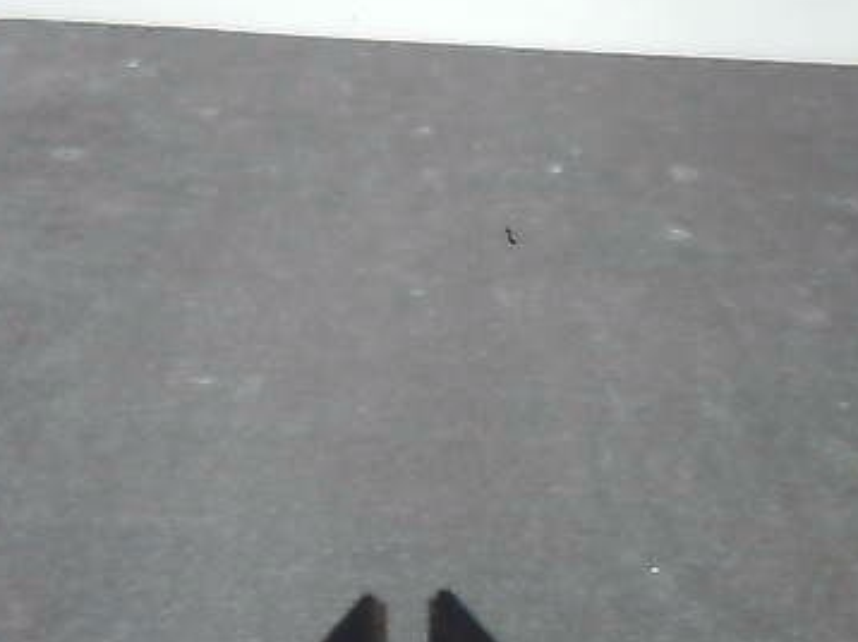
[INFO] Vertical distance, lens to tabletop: 8.3 inches.
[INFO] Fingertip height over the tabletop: 4.7 inches.
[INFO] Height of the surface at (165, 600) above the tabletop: 0.0 inches.
